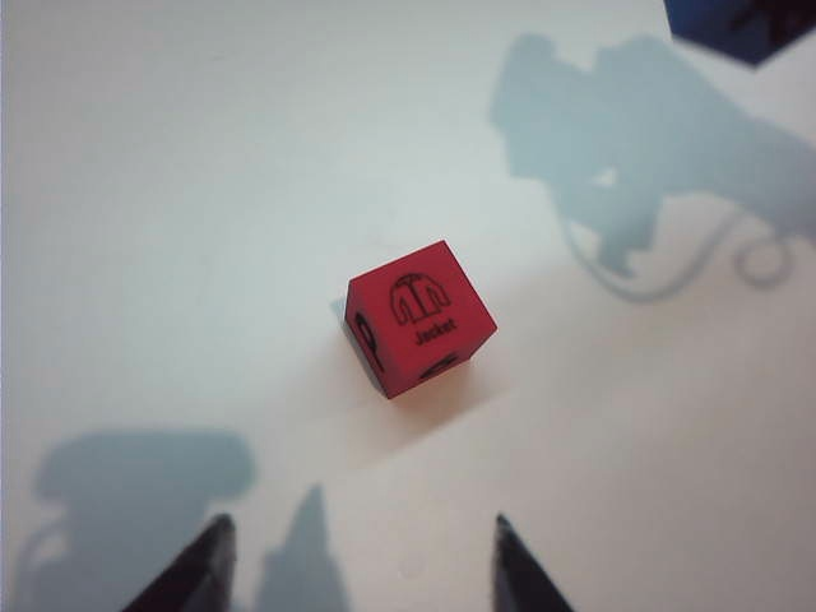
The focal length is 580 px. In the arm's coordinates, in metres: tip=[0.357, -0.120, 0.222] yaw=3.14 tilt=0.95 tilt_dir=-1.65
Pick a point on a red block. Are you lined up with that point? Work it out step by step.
Red block: pixel (418, 319)
Where the gripper would land if it went straight down: (349, 566)
Offset right in the image: about 0.024 m
Offset up in the image: about 0.101 m
Image right, in the arm's axes = (cos(yaw), sin(yaw)) = (cos(3.14), sin(3.14)) = (-1.000, 0.002)
Image up, in the arm's axes = (-sin(yaw), cos(yaw)) = (-0.002, -1.000)
Move = offset right * image right + offset up * image up = 0.024 * (-1.000, 0.002) + 0.101 * (-0.002, -1.000) = (-0.024, -0.101) m
Target = tip + move = (0.357, -0.120) + (-0.024, -0.101) = (0.333, -0.221) m
Distance to move = sqrt((-0.024)^2 + (-0.101)^2) = 0.104 m
Lined up (within 0.02 m)? 0.104 >= 0.02, so no
